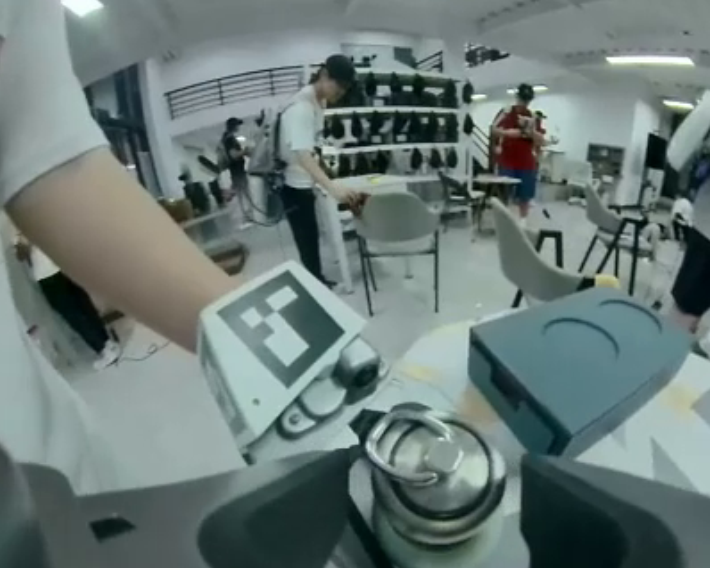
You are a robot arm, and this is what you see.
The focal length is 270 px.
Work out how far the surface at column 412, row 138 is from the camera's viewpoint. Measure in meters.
about 3.053 m
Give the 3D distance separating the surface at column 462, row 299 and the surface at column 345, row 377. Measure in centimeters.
about 185.6 cm
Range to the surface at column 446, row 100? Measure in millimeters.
about 2918 mm
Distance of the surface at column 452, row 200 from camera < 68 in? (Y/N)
N
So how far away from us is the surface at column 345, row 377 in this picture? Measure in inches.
about 6.0 in
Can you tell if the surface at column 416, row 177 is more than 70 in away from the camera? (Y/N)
Y
